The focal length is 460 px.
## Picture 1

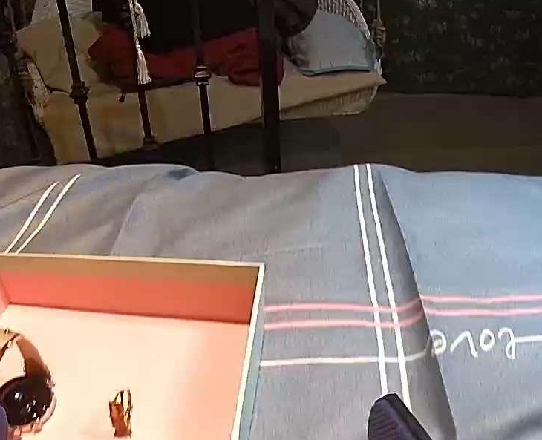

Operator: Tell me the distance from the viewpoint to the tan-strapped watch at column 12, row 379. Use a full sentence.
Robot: In this image, the depth of the tan-strapped watch at column 12, row 379 is roughly 23.4 cm.
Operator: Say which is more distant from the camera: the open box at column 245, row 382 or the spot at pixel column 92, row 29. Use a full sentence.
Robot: Of the open box at column 245, row 382 and the spot at pixel column 92, row 29, the one sitting further away is the spot at pixel column 92, row 29.
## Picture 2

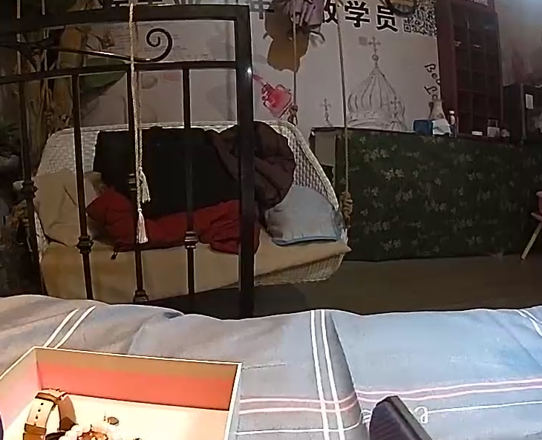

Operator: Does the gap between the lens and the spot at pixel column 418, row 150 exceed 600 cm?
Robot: nope
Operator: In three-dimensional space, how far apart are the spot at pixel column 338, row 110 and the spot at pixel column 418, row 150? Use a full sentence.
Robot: The estimated distance from the spot at pixel column 418, row 150 to the spot at pixel column 338, row 110 is 57.6 cm.
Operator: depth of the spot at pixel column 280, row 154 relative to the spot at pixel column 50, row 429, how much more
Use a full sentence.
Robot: The distance from the camera to the spot at pixel column 280, row 154 exceeds that to the spot at pixel column 50, row 429 by 161.3 cm.
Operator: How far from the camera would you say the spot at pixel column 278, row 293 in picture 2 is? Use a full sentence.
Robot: The depth of the spot at pixel column 278, row 293 in picture 2 is 201.7 cm.
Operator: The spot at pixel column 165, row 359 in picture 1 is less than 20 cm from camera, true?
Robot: nope
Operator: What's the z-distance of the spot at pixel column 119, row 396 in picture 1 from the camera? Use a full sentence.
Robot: Looking through the camera, the spot at pixel column 119, row 396 in picture 1 is about 21.8 cm away.
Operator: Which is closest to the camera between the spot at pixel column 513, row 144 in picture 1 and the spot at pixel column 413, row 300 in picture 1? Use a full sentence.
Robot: Between the spot at pixel column 513, row 144 in picture 1 and the spot at pixel column 413, row 300 in picture 1, the one more in the foreground is the spot at pixel column 413, row 300 in picture 1.
